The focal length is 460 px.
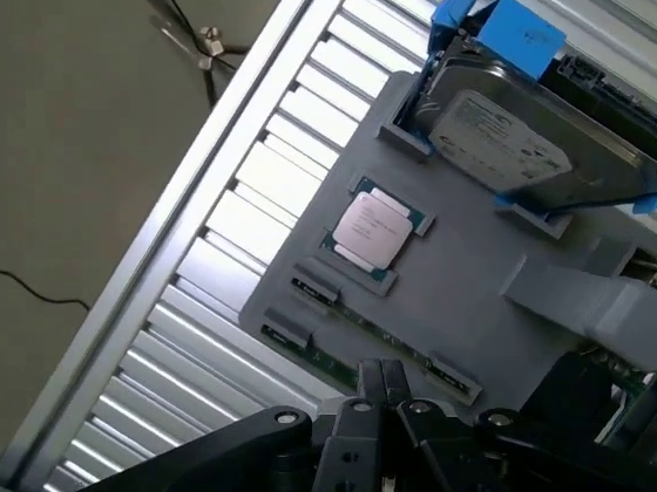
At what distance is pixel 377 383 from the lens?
13.2cm

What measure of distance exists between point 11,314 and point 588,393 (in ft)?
4.78

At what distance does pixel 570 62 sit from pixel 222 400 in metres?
0.30

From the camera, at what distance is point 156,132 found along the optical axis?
48.32 inches

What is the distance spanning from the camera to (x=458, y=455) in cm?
8.5

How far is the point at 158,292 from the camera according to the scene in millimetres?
332

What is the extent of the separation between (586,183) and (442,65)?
83 millimetres

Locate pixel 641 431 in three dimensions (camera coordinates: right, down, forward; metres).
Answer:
(0.217, 0.129, 0.310)

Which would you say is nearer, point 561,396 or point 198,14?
point 561,396

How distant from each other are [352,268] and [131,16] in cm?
122.7

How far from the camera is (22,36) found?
49.18 inches

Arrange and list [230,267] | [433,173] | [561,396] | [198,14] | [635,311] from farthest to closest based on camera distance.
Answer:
1. [198,14]
2. [230,267]
3. [433,173]
4. [561,396]
5. [635,311]

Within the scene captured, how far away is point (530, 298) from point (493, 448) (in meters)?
0.18

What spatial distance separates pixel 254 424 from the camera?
0.10 metres

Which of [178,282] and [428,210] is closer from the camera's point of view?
[428,210]

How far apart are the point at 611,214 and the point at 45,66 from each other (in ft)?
4.65

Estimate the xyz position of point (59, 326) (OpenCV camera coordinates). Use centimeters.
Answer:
(-73.5, 22.0, 127.6)

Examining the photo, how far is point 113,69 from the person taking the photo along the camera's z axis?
123.1 centimetres

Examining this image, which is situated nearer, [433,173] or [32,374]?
[433,173]

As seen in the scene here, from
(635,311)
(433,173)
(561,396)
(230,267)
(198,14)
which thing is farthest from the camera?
(198,14)

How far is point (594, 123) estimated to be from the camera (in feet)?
0.52

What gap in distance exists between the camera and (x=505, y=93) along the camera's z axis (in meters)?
0.17

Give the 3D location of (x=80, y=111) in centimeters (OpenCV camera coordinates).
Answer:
(-66.2, -35.9, 124.4)
